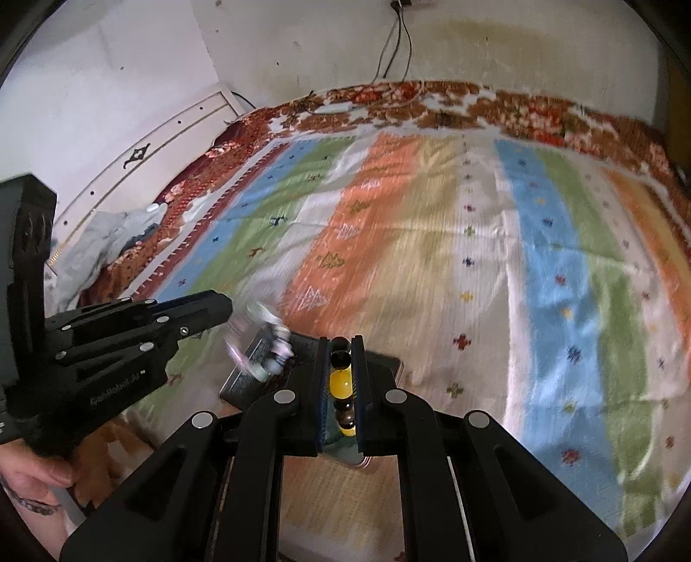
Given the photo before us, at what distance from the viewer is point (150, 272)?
477 mm

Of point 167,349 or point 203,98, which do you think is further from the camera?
point 203,98

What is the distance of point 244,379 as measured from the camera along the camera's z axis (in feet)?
0.742

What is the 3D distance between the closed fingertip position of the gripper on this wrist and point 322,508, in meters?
0.169

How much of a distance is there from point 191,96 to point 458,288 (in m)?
1.332

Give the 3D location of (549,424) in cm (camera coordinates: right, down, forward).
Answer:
(19.9, 13.7, 17.3)

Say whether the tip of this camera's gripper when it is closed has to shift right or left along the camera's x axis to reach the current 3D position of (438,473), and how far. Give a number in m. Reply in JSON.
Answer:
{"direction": "right", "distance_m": 0.020}

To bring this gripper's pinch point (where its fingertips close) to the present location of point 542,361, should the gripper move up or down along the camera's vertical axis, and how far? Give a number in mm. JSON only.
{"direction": "down", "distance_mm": 46}

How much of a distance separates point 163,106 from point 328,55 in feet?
2.405

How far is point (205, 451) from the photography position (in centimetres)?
5.2

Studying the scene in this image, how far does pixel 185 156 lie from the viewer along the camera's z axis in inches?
34.27

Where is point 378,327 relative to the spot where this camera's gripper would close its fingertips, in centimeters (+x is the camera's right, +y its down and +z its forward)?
(3.6, 1.3, 16.4)

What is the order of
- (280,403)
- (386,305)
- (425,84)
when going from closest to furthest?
(280,403) < (386,305) < (425,84)

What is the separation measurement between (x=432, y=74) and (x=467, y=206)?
30.16 inches

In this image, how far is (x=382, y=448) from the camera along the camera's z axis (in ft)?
0.214

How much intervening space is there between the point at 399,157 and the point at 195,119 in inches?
38.38

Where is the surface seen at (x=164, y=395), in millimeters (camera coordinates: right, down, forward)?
(-243, 151, 273)

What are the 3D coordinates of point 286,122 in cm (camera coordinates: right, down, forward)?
(-22.7, -62.4, 88.3)

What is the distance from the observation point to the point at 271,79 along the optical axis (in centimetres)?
92.8

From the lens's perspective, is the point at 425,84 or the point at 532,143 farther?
the point at 425,84

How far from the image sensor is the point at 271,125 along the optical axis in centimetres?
90.3

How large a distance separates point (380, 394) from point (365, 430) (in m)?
0.016

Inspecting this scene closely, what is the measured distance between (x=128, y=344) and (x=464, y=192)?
19.05 inches

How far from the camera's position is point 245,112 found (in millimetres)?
1082

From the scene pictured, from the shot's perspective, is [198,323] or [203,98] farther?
[203,98]

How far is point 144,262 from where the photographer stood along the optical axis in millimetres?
505

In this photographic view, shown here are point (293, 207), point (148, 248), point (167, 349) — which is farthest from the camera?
point (148, 248)
